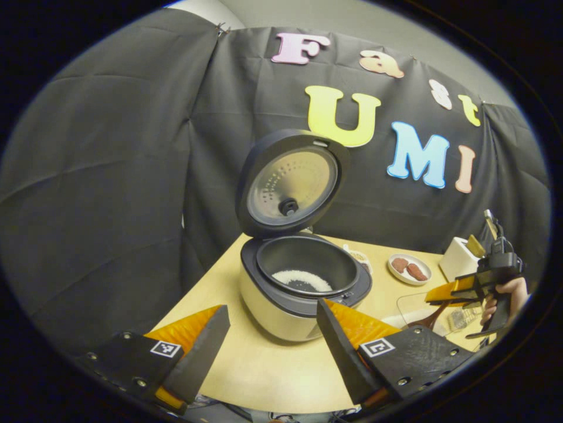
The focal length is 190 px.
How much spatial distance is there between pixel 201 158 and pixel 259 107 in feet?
1.316

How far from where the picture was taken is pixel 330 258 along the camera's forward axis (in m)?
0.460

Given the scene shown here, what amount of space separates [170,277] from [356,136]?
123.1 centimetres

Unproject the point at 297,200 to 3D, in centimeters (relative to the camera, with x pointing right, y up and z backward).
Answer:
(3.7, 3.1, -44.3)

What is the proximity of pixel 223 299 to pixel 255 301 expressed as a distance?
15.8cm

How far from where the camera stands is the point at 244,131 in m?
0.813

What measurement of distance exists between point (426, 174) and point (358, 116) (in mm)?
498

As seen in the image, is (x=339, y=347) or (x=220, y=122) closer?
(x=339, y=347)

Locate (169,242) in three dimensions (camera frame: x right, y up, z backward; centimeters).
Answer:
(-55.4, -17.1, -80.0)

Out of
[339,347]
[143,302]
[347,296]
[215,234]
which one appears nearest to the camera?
[339,347]

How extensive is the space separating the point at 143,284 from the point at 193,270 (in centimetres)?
38.5

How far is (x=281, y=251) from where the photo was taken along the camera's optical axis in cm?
46.4

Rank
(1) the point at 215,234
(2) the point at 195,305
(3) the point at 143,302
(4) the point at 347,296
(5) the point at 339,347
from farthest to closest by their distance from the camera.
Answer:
(1) the point at 215,234
(3) the point at 143,302
(2) the point at 195,305
(4) the point at 347,296
(5) the point at 339,347

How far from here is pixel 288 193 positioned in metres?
0.418

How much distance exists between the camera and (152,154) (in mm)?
623

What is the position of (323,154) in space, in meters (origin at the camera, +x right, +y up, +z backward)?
(0.084, 0.130, -0.352)

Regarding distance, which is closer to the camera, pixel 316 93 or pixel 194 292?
pixel 194 292

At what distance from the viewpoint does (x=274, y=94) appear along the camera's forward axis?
2.435 ft

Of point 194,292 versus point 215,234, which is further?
point 215,234

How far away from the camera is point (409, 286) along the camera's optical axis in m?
0.523

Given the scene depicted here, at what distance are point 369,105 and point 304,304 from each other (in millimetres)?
964

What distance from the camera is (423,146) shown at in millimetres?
725

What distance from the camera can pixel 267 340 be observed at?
316mm
